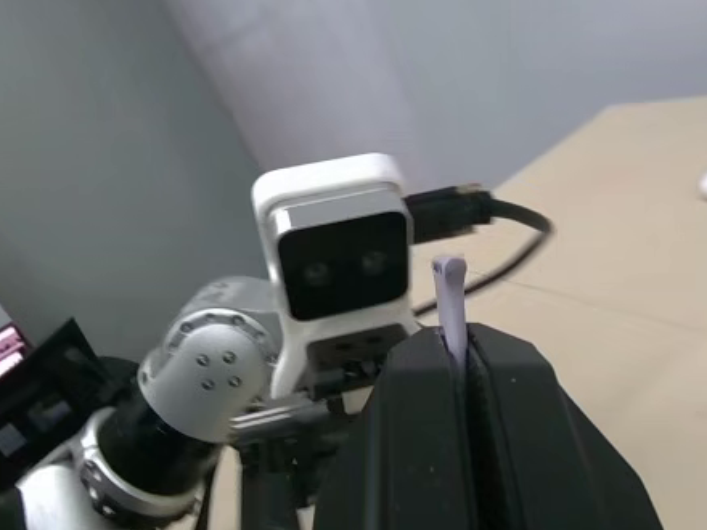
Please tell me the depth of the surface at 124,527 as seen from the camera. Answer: 12.8 in
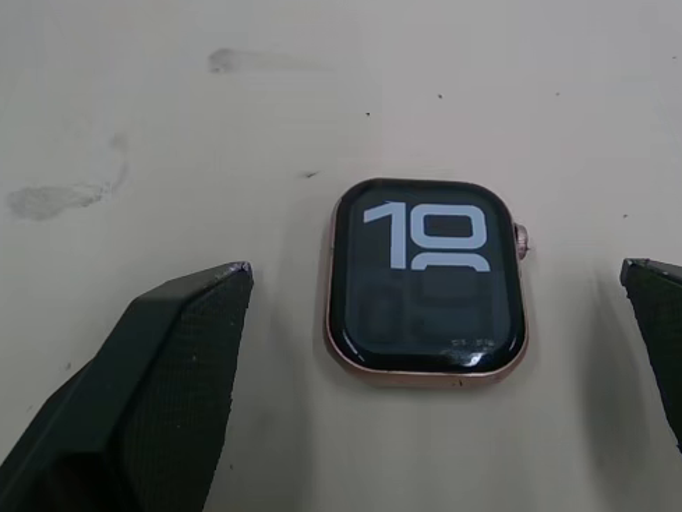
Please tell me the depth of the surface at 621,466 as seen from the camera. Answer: 3.6 in
